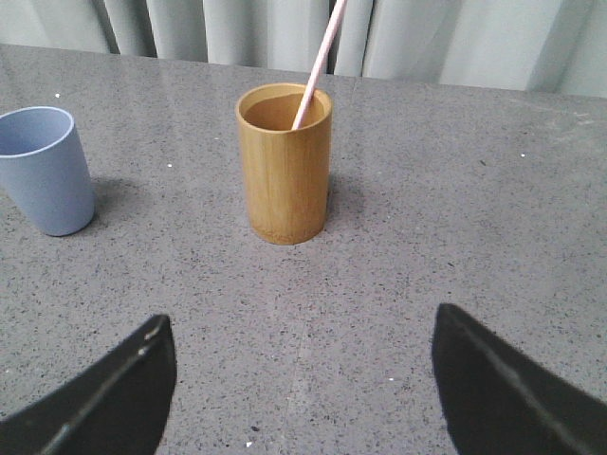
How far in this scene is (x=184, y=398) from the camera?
33.9 cm

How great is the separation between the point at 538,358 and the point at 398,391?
0.377 feet

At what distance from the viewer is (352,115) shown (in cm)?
62.4

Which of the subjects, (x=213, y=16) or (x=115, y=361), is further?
(x=213, y=16)

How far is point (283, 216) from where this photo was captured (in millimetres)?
422

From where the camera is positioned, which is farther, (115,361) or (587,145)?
(587,145)

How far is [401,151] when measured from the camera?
56.6cm

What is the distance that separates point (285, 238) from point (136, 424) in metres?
0.352

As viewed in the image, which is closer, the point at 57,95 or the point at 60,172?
the point at 60,172

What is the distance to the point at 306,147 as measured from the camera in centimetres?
37.3

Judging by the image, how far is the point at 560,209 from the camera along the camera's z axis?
1.609ft

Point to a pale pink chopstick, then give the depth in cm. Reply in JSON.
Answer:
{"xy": [321, 58], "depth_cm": 40.1}

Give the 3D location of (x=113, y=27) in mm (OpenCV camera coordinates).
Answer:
(-290, -293, 731)

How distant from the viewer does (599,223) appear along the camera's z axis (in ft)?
1.563

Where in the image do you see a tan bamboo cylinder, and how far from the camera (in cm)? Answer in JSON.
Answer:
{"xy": [283, 162], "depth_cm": 37.7}

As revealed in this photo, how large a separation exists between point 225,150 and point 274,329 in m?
0.262

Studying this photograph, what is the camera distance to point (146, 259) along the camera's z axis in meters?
0.436

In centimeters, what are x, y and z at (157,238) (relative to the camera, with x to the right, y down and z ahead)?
(-13.9, 2.1, 45.5)

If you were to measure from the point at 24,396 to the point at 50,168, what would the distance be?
0.179 metres
